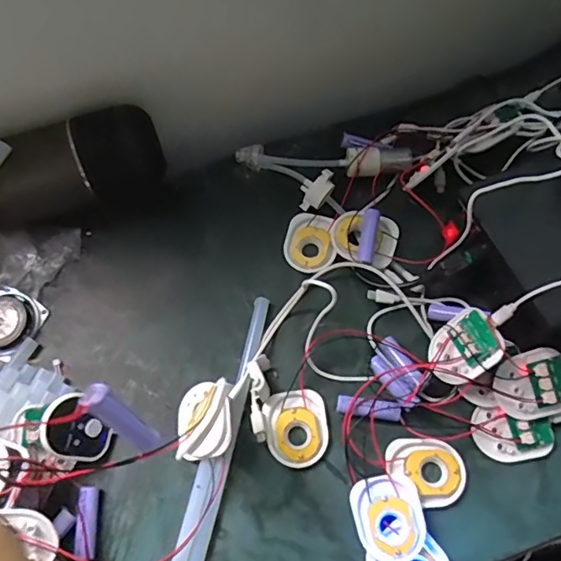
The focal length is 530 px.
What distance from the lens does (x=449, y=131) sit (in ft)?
1.659

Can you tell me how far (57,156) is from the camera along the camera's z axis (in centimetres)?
45.7

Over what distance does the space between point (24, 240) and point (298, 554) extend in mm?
361

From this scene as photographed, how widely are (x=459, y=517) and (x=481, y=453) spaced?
0.051 meters

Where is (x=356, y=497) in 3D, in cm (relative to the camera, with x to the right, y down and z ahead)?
(5.6, 16.2, 39.3)

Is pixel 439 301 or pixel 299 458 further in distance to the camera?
pixel 439 301

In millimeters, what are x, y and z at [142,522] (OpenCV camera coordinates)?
(-106, 185, 405)

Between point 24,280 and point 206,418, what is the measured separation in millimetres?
244

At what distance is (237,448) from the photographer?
1.355ft

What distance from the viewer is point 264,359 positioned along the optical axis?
1.419ft

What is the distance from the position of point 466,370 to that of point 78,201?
0.361 meters

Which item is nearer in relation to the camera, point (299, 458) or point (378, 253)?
point (299, 458)

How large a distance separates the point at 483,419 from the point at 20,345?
38.6 cm

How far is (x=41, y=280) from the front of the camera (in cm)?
47.8

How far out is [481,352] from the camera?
0.386m

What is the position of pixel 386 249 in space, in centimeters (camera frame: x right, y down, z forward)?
(9.6, -2.9, 47.7)

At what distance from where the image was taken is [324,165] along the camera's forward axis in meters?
0.501

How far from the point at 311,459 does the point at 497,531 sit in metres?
0.145

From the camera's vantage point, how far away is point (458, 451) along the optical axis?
1.339ft

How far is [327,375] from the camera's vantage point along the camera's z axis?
436 mm
